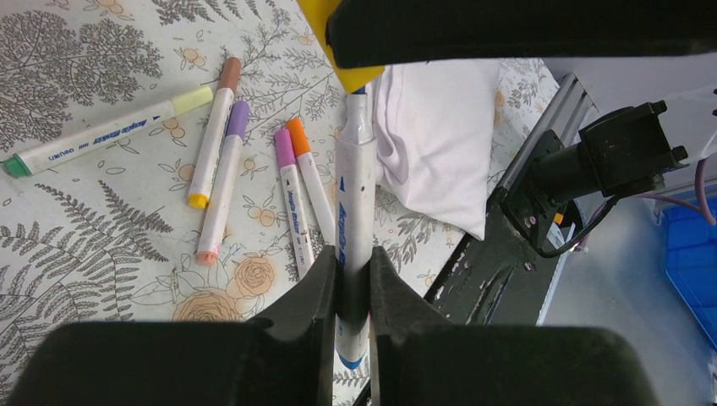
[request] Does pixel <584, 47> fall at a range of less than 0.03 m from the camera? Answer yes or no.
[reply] No.
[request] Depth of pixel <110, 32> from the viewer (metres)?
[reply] 0.243 m.
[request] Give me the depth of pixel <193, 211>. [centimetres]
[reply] 23.8 cm.
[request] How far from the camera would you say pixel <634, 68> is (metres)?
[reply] 0.607 m.
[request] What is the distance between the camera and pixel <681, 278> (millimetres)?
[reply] 593 mm.
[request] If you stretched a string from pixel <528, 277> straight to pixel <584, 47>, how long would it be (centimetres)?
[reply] 37.2 cm.
